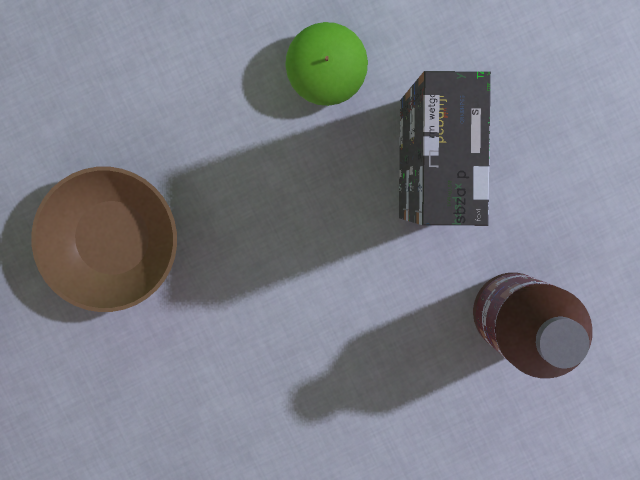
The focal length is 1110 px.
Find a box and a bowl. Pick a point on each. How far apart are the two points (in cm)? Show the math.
Box: at (445, 149), depth: about 64.9 cm
Bowl: at (104, 239), depth: about 84.6 cm
Offset across the image: about 24.4 cm
Depth offset = 84.6 - 64.9 = 19.7 cm
Total distance = sqrt(offset across the image^2 + depth offset^2) = sqrt(24.4^2 + 19.7^2) = 31.4 cm
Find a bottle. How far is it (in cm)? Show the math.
Location: (533, 324)
Edges: (515, 366), (548, 283)
Apparent size = sqrt((548 - 515)^2 + (366 - 283)^2) = 89 px
Physical size: about 5.9 cm
Distance = focal length * physical size / apparent size = 1110 * 5.9 / 89 = 73.6 cm
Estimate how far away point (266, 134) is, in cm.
84.7
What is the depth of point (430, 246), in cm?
85.0
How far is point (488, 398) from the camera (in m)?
0.85
